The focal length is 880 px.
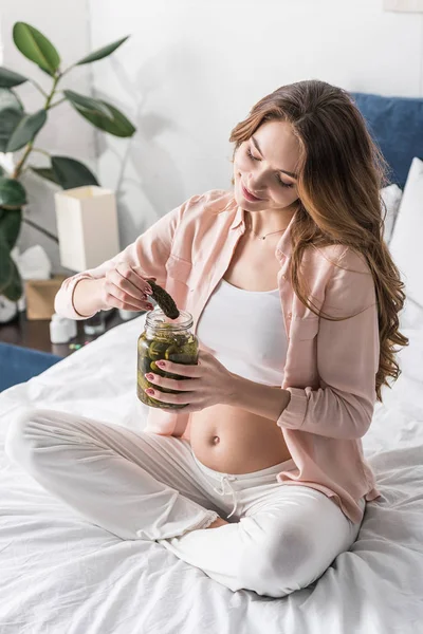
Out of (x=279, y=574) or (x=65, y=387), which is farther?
(x=65, y=387)

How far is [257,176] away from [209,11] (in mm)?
1510

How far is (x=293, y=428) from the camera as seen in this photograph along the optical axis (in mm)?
1522

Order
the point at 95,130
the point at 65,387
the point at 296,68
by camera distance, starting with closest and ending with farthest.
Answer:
the point at 65,387
the point at 296,68
the point at 95,130

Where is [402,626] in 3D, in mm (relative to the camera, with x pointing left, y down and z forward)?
(-292, 474, 1344)

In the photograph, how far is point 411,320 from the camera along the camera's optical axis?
226 centimetres

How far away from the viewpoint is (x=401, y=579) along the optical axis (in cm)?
146

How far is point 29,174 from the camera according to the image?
3193mm

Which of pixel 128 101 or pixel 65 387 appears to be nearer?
pixel 65 387

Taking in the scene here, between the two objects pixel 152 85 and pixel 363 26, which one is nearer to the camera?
pixel 363 26

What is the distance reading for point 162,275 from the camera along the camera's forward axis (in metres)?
1.79

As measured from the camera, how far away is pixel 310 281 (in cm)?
153

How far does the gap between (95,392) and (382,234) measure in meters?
0.93

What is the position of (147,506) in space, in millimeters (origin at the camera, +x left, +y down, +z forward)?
(115, 341, 1576)

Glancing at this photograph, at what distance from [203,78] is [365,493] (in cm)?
170

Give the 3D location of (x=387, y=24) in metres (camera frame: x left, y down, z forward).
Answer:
(-0.50, -0.84, 2.51)

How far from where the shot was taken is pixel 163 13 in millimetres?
2896

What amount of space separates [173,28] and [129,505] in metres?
1.85

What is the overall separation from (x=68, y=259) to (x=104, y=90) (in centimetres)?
68

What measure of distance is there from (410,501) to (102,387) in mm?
855

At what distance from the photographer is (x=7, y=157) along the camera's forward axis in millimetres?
3123

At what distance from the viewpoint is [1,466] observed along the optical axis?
5.91 ft

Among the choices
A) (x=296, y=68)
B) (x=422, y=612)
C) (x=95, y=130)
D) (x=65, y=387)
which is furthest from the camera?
(x=95, y=130)
